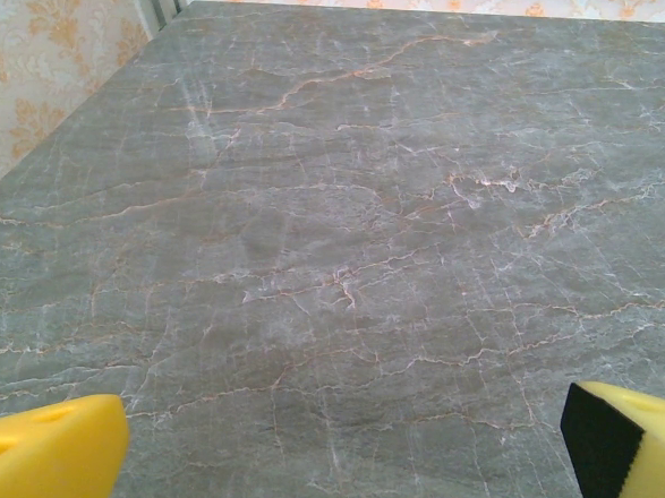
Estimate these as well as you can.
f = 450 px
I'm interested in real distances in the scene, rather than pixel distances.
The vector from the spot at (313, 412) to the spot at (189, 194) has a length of 6 inches.
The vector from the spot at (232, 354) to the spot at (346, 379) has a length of 2 inches.
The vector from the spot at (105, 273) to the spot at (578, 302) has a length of 9 inches.
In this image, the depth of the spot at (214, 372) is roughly 7 inches.
